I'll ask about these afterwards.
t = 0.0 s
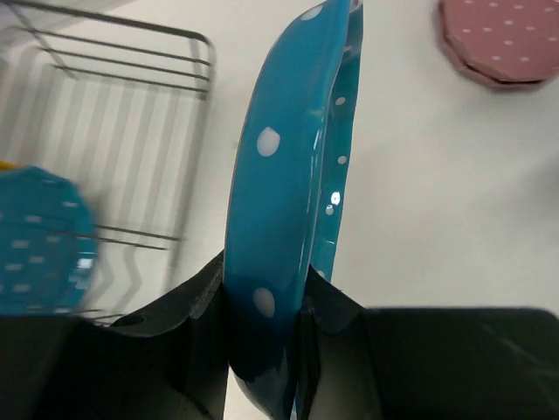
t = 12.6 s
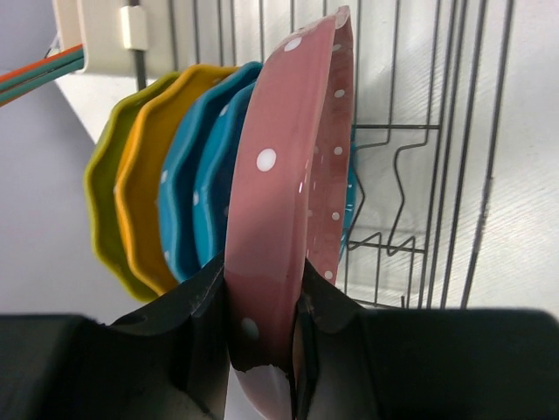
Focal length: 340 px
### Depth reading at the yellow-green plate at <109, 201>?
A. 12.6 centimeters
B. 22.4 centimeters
B

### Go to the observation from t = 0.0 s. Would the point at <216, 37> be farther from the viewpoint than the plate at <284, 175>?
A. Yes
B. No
A

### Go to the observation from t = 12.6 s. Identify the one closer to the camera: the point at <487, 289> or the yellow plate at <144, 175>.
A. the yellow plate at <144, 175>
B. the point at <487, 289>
A

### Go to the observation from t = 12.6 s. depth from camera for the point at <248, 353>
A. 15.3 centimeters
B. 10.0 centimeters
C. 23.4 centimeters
B

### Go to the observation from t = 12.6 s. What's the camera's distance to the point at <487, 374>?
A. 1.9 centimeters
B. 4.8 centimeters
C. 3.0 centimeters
C

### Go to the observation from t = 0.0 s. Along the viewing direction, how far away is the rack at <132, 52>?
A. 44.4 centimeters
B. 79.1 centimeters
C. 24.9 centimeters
A

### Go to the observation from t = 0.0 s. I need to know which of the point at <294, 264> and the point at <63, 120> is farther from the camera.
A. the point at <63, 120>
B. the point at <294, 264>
A

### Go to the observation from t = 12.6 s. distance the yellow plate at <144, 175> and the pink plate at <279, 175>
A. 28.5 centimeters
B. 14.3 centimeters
B

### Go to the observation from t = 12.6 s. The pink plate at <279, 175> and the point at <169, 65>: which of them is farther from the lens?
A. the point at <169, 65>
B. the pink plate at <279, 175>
A

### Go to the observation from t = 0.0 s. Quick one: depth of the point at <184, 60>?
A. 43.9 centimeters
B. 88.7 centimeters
A

